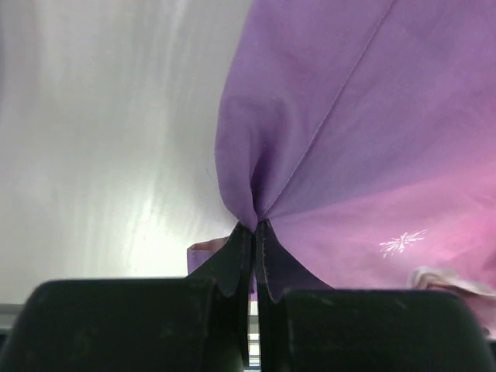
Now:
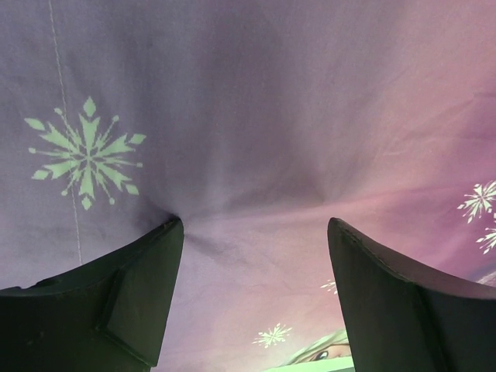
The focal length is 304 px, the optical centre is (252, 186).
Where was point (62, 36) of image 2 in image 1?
out of view
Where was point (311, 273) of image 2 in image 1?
out of view
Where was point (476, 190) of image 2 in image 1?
out of view
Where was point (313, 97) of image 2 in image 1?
out of view
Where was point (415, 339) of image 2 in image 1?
on the gripper
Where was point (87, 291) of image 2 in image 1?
on the gripper
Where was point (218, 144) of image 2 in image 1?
out of view
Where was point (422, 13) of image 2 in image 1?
out of view
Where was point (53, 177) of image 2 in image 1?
out of view
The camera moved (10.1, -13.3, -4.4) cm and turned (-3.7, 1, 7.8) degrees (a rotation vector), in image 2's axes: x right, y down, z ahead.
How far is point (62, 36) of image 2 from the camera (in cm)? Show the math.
Same point in image 1: out of view, so can't triangulate
Depth by eye ≈ 8.6 cm
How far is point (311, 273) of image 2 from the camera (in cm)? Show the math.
Same point in image 1: out of view, so can't triangulate
Depth by eye ≈ 19.8 cm
